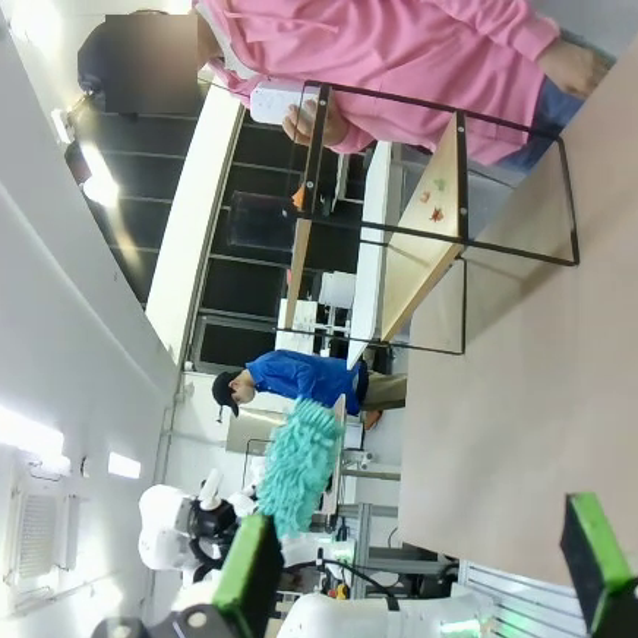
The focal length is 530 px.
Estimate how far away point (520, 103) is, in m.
0.68
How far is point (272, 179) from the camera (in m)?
4.65
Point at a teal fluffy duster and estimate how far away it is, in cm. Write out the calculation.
Pixel: (302, 449)
Opposite edges: (267, 459), (328, 479)
Size in pixels = sqrt((328 - 267)**2 + (479 - 459)**2) = 64 px
True size ~ 9.4 cm
Distance = focal length * true size / size in pixels = 530 * 9.4 / 64 = 77.8 cm
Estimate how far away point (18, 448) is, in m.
2.48
